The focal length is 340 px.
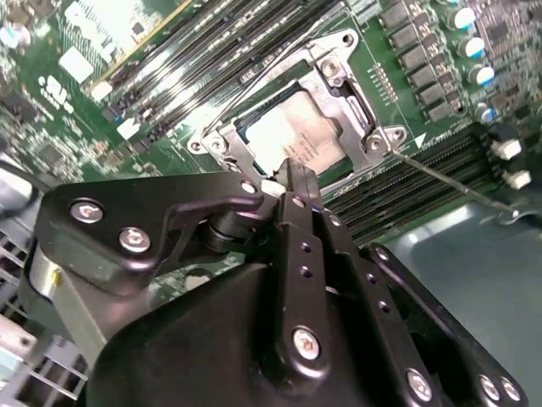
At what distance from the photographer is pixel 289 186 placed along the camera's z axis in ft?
0.46

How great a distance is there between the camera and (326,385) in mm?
66

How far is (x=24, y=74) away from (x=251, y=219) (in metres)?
0.15

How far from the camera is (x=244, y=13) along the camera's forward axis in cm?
15.0

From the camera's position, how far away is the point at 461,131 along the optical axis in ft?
0.58

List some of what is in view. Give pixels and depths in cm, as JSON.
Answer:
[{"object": "cpu", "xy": [296, 131], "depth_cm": 17.3}]

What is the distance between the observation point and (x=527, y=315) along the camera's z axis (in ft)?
0.47

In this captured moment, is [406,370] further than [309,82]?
No

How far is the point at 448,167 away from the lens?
186mm

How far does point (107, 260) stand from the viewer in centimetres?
6.7

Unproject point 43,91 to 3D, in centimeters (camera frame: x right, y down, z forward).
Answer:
(-11.9, -5.8, 17.4)

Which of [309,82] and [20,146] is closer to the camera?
[309,82]

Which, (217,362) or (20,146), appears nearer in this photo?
(217,362)

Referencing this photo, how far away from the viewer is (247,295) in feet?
0.26

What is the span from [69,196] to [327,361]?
0.07 meters

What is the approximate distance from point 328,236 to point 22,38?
0.17 metres

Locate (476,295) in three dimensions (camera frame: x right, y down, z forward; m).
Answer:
(0.102, 0.047, 0.163)
